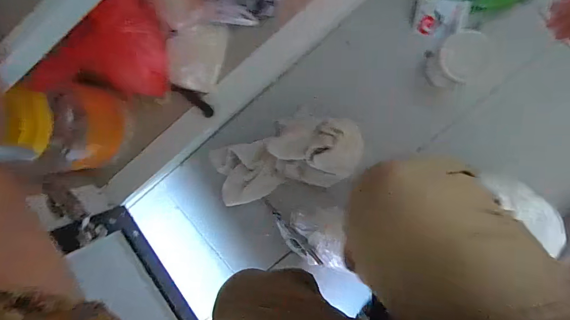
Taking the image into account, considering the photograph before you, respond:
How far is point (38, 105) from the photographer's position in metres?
0.43

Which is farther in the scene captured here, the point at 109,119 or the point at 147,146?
the point at 147,146

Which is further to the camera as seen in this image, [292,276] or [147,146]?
[147,146]

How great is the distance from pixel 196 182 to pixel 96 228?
0.21m

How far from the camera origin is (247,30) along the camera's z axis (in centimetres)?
58.5

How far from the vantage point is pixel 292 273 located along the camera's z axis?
1.633 feet

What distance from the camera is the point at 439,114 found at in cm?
61.8

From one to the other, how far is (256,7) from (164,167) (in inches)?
14.39

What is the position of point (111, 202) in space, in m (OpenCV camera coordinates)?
(-0.344, 0.085, 0.641)

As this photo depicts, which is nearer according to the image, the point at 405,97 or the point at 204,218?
the point at 405,97

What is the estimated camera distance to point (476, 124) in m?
0.61

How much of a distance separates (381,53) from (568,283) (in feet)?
1.52

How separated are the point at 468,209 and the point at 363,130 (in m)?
0.38

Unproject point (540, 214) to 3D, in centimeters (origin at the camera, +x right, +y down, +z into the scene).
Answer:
(43.9, 9.3, 55.5)

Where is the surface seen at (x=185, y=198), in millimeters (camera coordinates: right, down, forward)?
(-217, 83, 706)

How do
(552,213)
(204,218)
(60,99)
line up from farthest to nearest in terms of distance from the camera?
(204,218) → (552,213) → (60,99)

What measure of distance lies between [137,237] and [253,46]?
436 mm

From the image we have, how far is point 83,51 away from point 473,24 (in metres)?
0.70

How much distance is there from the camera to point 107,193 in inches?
24.77

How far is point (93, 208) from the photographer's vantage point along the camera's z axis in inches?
23.53

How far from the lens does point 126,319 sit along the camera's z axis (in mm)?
562

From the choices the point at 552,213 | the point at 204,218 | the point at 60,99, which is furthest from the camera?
the point at 204,218

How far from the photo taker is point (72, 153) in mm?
517
